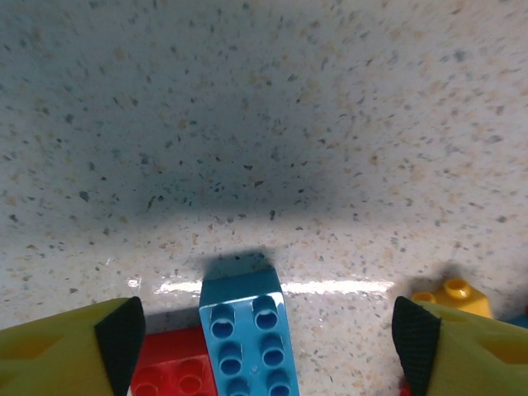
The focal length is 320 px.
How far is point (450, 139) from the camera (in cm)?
13.2
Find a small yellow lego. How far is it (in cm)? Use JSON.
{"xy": [457, 294], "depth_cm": 13.7}
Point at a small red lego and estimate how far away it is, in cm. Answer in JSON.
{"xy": [173, 367], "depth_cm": 12.1}
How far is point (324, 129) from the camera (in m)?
0.13
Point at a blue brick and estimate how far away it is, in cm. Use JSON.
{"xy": [242, 313], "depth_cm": 11.9}
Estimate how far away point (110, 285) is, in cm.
13.1
